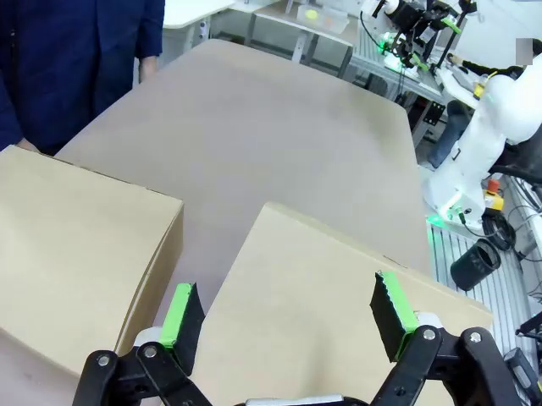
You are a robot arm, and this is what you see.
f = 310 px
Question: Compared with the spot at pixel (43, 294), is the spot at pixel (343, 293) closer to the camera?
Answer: No

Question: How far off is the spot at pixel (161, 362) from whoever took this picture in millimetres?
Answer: 86 millimeters

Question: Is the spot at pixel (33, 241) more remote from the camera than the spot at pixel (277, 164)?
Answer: No

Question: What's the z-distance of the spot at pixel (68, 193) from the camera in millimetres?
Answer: 266 millimeters

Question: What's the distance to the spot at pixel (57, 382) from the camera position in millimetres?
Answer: 207 millimeters

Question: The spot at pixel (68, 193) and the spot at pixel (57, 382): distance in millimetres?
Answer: 192 millimeters

